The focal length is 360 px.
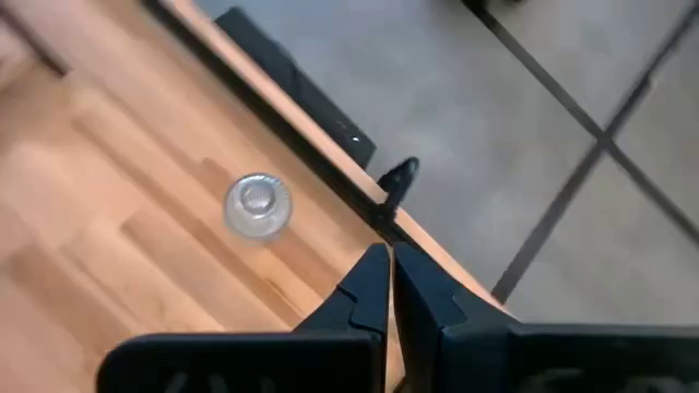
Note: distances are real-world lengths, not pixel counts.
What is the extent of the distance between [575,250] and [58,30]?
5.844ft

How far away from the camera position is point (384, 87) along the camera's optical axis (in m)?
1.443

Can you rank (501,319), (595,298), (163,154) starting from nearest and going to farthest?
1. (501,319)
2. (163,154)
3. (595,298)

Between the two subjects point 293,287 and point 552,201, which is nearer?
point 293,287

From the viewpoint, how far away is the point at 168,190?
37.5 cm

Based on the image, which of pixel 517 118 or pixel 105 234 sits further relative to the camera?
pixel 517 118

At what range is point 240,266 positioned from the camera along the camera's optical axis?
37.9cm

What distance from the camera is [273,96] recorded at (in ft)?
1.346

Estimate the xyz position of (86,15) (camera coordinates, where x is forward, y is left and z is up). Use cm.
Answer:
(38.3, 29.3, 19.7)

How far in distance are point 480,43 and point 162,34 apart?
5.011ft

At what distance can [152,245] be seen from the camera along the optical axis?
362mm

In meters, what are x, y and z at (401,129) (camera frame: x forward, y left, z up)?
(1.429, -0.181, 0.272)

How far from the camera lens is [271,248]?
391 millimetres

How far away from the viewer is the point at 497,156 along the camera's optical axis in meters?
1.526

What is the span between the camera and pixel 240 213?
0.291 metres

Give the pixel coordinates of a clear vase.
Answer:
(259,205)

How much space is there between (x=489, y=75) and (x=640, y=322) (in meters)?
1.294

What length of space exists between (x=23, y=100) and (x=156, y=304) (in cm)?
24.4
